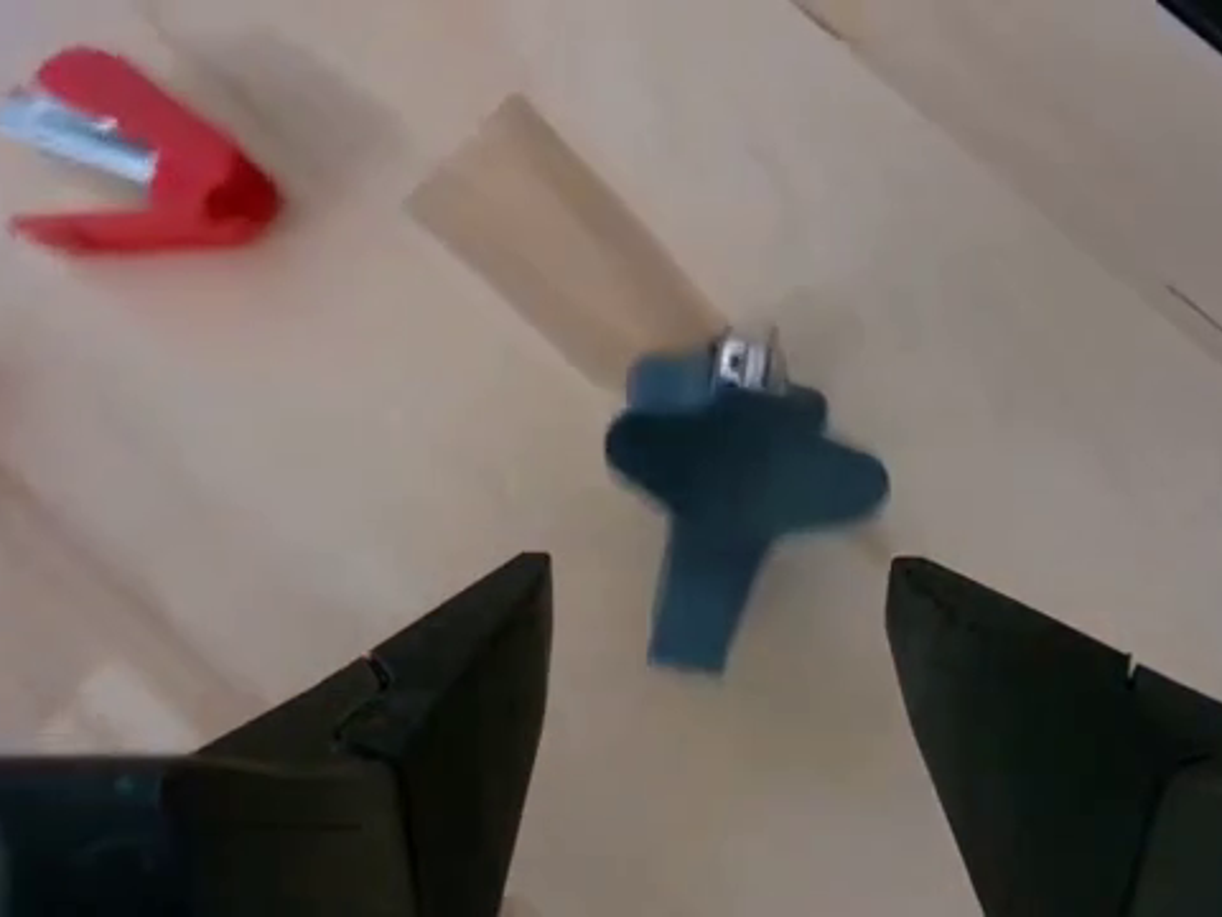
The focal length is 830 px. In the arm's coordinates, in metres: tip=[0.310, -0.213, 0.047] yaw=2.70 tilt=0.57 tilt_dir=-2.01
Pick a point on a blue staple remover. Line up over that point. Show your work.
Blue staple remover: at (729, 497)
Spot straight below the gripper: (719, 615)
Error right in the image ~ 0.000 m
Error up in the image ~ 0.016 m
Image right, in the arm's axes = (cos(yaw), sin(yaw)) = (cos(2.70), sin(2.70)) = (-0.904, 0.427)
Image up, in the arm's axes = (-sin(yaw), cos(yaw)) = (-0.427, -0.904)
Move = error right * image right + error up * image up = 0.000 * (-0.904, 0.427) + 0.016 * (-0.427, -0.904) = (-0.007, -0.014) m
Target = tip + move = (0.310, -0.213) + (-0.007, -0.014) = (0.303, -0.227) m
Length of the move = sqrt((-0.007)**2 + (-0.014)**2) = 0.016 m
Lined up to begin with (within 0.02 m)? 0.016 < 0.02, so yes
